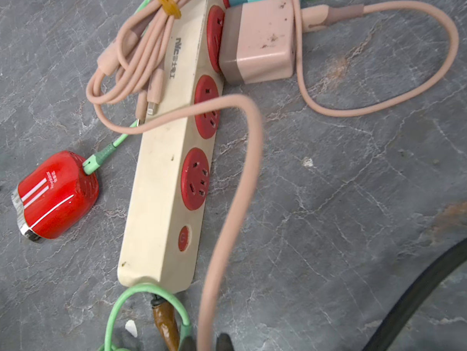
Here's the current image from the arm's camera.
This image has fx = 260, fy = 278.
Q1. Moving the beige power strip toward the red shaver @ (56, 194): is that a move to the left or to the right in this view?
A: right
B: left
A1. B: left

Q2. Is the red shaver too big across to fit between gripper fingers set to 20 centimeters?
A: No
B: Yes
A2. A: No

